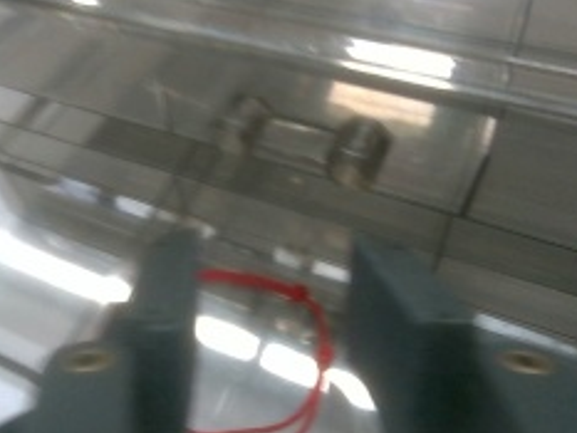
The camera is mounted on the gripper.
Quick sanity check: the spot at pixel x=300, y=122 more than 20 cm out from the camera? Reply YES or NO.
NO
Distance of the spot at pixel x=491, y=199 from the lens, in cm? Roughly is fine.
Measured from the camera, the spot at pixel x=491, y=199 is 12 cm away.
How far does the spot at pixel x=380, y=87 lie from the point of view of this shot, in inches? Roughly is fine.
The z-distance from the camera to the spot at pixel x=380, y=87 is 4 in.
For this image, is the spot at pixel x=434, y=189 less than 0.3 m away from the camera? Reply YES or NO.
YES
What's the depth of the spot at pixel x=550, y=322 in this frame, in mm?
The z-distance from the camera to the spot at pixel x=550, y=322 is 190 mm.
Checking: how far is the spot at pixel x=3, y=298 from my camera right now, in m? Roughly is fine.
Along the camera's viewing axis, the spot at pixel x=3, y=298 is 0.19 m out.
